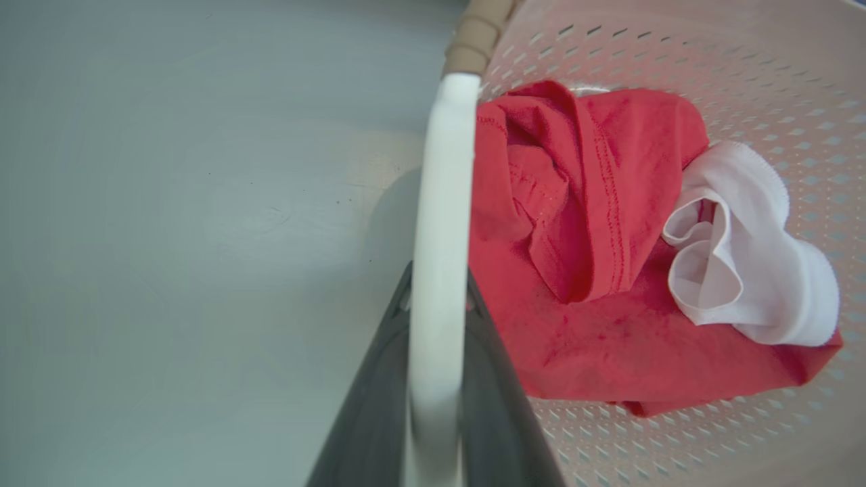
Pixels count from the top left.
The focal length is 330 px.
depth at the red cloth at (609, 324) ... 0.185 meters
the white cloth at (751, 285) length ... 0.107 meters
depth to the white cloth at (751, 285) ... 0.169 meters
